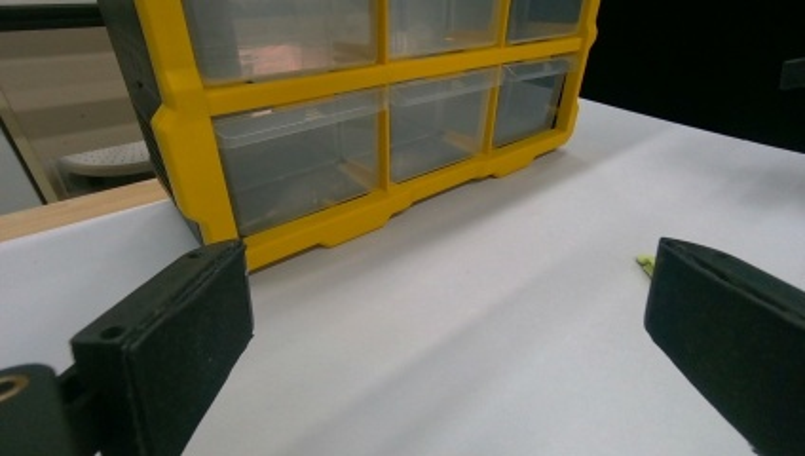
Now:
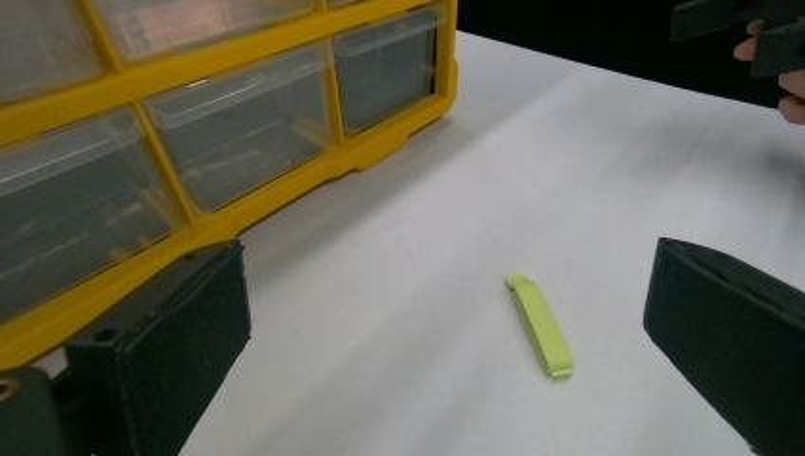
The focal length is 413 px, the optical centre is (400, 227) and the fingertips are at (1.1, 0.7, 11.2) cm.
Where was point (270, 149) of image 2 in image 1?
[427, 152]
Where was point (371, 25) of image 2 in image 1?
[525, 63]
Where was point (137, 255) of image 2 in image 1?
[340, 205]
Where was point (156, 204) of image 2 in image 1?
[352, 173]
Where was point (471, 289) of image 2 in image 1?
[607, 262]
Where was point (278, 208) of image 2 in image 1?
[440, 191]
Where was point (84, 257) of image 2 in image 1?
[306, 200]
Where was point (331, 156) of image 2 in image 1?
[480, 159]
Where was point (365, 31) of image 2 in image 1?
[522, 66]
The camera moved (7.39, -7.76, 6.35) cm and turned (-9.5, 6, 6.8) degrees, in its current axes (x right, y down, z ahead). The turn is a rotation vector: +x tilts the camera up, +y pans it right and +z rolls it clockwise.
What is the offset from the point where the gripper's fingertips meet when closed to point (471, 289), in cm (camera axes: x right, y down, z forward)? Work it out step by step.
In image 1: (607, 262)
Lens distortion: small
With the camera's turn undone = (607, 262) rotated by (9.5, -6, -6.8) degrees = (555, 172)
Shift in y = 172 - 289 = -117 px
Pixels from centre = 172 - 227 = -55 px
Depth = (focal length · move down - pixels from centre · move ahead) / shift = (413 · (-7.76) - (-55) · 6.35) / (-117) = (-3204.88 - (-349.25)) / (-117) = -2855.63 / (-117) = 24.4 cm
Right of the camera = (x - centre x) · depth / focal length = (471 - 400) · 24.4 / 413 = 4.2 cm
Down from the camera = (y - centre y) · depth / focal length = (289 - 227) · 24.4 / 413 = 3.7 cm
Offset = (right, down, depth) - fingertips = (4.2, 3.7, 24.4) - (1.1, 0.7, 11.2) = (3.1, 3.0, 13.2) cm
Would closing now pinch that exact spot? no
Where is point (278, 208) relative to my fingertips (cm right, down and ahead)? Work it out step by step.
In image 1: (440, 191)
Lens distortion: small
With the camera's turn undone = (440, 191) rotated by (9.5, -6, -6.8) degrees = (388, 119)
Shift in x = 388 - 278 = 110 px
Pixels from centre = 388 - 400 = -12 px
Depth = (focal length · move right - pixels from centre · move ahead) / shift = (413 · 7.39 - (-12) · 6.35) / 110 = (3052.07 - (-76.2)) / 110 = 3128.27 / 110 = 28.4 cm
Right of the camera = (x - centre x) · depth / focal length = (278 - 400) · 28.4 / 413 = -8.4 cm
Down from the camera = (y - centre y) · depth / focal length = (208 - 227) · 28.4 / 413 = -1.3 cm
Offset = (right, down, depth) - fingertips = (-8.4, -1.3, 28.4) - (1.1, 0.7, 11.2) = (-9.5, -2.0, 17.2) cm
Would closing now pinch that exact spot? no
